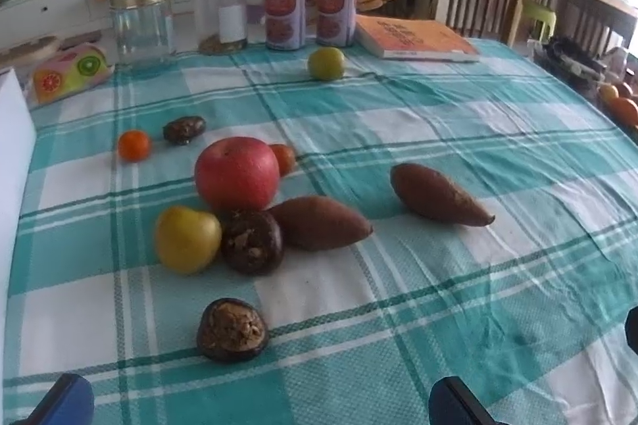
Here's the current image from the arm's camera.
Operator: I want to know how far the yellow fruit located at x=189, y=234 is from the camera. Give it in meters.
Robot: 0.264 meters
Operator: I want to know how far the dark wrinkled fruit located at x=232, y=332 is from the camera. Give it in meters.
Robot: 0.235 meters
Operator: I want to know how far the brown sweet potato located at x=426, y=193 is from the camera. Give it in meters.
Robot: 0.309 meters
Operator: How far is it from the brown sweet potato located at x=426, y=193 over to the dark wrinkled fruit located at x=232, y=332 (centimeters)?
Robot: 19.5 centimeters
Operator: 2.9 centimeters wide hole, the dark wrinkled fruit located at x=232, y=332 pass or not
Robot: No
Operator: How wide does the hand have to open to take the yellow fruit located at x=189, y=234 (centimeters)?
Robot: 4.4 centimeters
